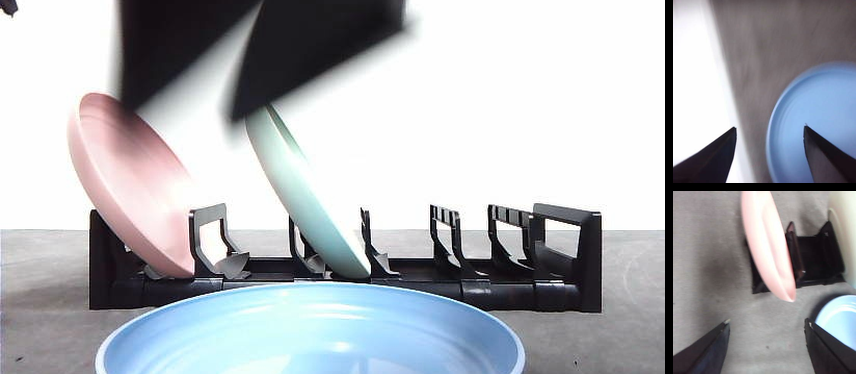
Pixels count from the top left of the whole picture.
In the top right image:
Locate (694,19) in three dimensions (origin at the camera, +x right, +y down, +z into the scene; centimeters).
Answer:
(-10.6, -10.9, 26.7)

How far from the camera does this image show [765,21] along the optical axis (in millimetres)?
267

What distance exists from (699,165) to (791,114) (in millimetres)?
168

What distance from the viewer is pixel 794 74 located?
25.4 centimetres

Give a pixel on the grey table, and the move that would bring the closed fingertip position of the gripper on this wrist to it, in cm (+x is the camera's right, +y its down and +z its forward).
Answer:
(759, 57), offset (-1.2, -8.1, 13.4)

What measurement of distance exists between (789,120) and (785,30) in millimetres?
139

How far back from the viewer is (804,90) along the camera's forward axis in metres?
0.235

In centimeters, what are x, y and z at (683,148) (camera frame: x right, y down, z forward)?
(-10.7, 7.5, 23.2)

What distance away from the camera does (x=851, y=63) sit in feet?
0.854

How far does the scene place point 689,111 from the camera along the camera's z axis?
9.47 inches

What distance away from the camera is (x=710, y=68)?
0.252 m

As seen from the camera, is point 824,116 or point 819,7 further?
point 819,7

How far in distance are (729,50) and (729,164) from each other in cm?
18.7

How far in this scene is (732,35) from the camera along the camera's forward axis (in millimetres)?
261

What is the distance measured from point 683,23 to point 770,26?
131mm

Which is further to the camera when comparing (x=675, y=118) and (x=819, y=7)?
(x=819, y=7)

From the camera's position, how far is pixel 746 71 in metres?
0.253

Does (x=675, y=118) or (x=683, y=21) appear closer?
(x=675, y=118)
